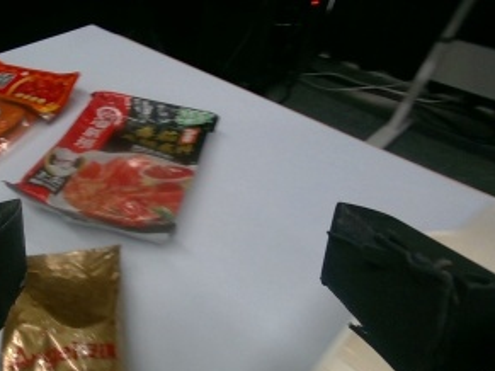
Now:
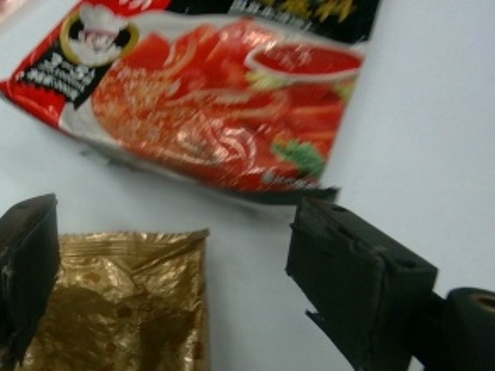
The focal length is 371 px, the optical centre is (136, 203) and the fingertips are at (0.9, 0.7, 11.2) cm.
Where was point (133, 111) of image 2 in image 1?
[84, 196]
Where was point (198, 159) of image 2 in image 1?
[114, 215]
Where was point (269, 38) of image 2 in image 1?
[150, 163]
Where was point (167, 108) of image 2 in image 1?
[100, 194]
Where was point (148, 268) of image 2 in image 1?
[92, 264]
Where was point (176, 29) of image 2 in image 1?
[104, 159]
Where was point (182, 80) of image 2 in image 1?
[108, 182]
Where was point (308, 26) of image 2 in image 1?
[170, 157]
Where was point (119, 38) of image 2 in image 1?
[75, 163]
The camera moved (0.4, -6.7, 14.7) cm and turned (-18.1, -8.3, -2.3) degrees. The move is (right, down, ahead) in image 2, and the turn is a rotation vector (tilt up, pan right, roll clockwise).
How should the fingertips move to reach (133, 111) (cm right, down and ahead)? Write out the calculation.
Match in image 1: (84, 196)
Lens distortion: small
Corrected for the turn = (84, 196) rotated by (18.1, 8.3, 2.3) degrees = (140, 73)
Shift in y = 73 - 111 = -38 px
Pixels from centre = 73 - 203 = -130 px
Depth = (focal length · move down - pixels from centre · move ahead) / shift = (371 · (-6.7) - (-130) · 14.7) / (-38) = (-2485.7 - (-1911)) / (-38) = -574.7 / (-38) = 15.1 cm
Right of the camera = (x - centre x) · depth / focal length = (133 - 136) · 15.1 / 371 = -0.1 cm
Down from the camera = (y - centre y) · depth / focal length = (111 - 203) · 15.1 / 371 = -3.7 cm
Offset = (right, down, depth) - fingertips = (-0.1, -3.7, 15.1) - (0.9, 0.7, 11.2) = (-1.0, -4.4, 3.9) cm
Would closing now pinch that exact spot? no
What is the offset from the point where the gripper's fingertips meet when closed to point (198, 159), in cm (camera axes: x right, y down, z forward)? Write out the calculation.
Match in image 1: (114, 215)
Lens distortion: small
Corrected for the turn = (114, 215) rotated by (18.1, 8.3, 2.3) degrees = (170, 95)
Shift in y = 95 - 159 = -64 px
Pixels from centre = 95 - 203 = -108 px
Depth = (focal length · move down - pixels from centre · move ahead) / shift = (371 · (-6.7) - (-108) · 14.7) / (-64) = (-2485.7 - (-1587.6)) / (-64) = -898.1 / (-64) = 14.0 cm
Right of the camera = (x - centre x) · depth / focal length = (198 - 136) · 14.0 / 371 = 2.3 cm
Down from the camera = (y - centre y) · depth / focal length = (159 - 203) · 14.0 / 371 = -1.7 cm
Offset = (right, down, depth) - fingertips = (2.3, -1.7, 14.0) - (0.9, 0.7, 11.2) = (1.4, -2.4, 2.8) cm
Would closing now pinch that exact spot? no
